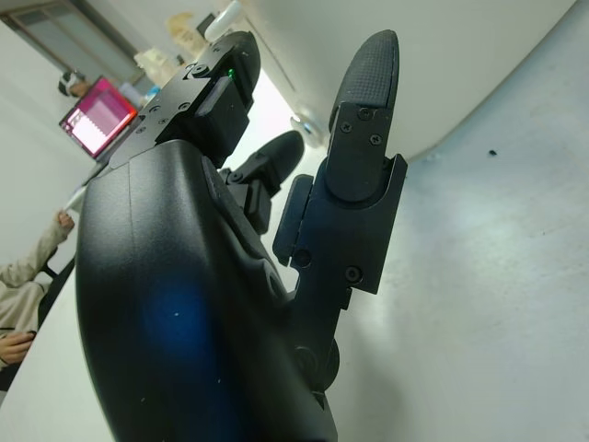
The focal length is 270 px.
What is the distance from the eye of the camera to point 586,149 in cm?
10.8

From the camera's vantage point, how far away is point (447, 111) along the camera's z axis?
14.4cm

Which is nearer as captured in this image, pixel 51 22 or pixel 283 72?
pixel 283 72

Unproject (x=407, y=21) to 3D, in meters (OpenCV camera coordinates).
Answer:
(0.054, -0.086, 0.121)

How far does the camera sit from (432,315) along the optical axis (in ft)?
0.368

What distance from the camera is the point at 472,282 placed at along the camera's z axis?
0.109 m

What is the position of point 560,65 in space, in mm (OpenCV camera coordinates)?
(141, -76, 136)

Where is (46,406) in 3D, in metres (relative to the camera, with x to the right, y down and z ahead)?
(-0.258, 0.206, 0.282)

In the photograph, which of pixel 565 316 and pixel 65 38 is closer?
pixel 565 316

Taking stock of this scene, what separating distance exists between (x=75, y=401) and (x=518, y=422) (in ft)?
1.116

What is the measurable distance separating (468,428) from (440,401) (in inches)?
0.42

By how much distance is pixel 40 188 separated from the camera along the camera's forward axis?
5.558 feet

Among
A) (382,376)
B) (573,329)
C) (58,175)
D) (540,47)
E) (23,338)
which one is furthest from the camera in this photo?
(58,175)

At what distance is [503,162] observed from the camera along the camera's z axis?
128 millimetres

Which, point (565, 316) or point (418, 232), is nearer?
point (565, 316)

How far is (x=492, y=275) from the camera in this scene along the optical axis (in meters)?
0.106

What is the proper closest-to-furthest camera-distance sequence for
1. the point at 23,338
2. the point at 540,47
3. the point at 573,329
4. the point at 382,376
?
the point at 573,329 < the point at 382,376 < the point at 540,47 < the point at 23,338

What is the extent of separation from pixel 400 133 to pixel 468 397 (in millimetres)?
120

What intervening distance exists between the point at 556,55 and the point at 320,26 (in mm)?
130

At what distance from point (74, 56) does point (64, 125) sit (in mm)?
1755

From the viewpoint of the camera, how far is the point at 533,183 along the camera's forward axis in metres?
0.115

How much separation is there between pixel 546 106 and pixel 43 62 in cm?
300.9

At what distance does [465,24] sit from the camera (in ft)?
0.415
